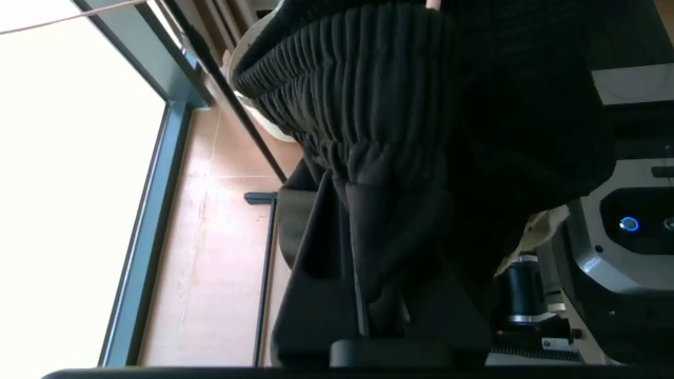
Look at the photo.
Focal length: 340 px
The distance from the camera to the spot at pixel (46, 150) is 1.030 meters.
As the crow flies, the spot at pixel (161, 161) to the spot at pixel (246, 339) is 0.801 meters.
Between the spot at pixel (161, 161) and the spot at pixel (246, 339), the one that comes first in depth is the spot at pixel (246, 339).
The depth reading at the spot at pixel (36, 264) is 1.015 meters.
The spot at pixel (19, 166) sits 0.959 meters from the camera.
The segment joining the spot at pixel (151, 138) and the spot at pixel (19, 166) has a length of 0.497 meters.
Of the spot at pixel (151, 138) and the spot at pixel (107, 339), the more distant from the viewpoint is the spot at pixel (151, 138).
